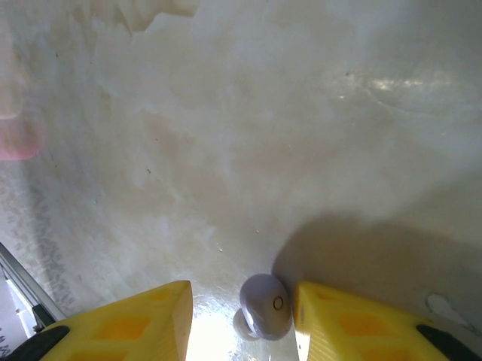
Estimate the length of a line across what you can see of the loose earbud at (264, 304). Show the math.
Actual span ≈ 2.0 cm
Endpoints: (261, 338), (267, 275)
Span in the image = sqrt((267 - 261)^2 + (338 - 275)^2) = 63 px
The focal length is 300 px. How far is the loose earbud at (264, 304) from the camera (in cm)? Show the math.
Depth = focal length * actual span / span in the image = 300 * 2.0 / 63 = 9.5 cm
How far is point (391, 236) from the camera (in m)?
0.071
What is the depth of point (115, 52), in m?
0.121
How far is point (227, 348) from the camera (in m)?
0.134
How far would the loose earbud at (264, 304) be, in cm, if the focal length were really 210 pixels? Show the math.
Depth = focal length * actual span / span in the image = 210 * 2.0 / 63 = 6.7 cm
